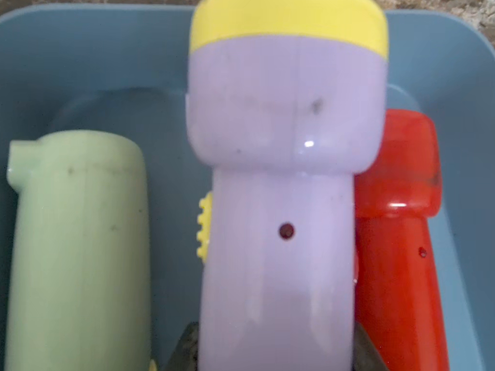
How far is the blue-grey storage box located at column 61, row 67 from the end of the gripper fingers? Reply in plain English.
Answer:
Distance from the fingertips to the blue-grey storage box located at column 61, row 67: 112 millimetres.
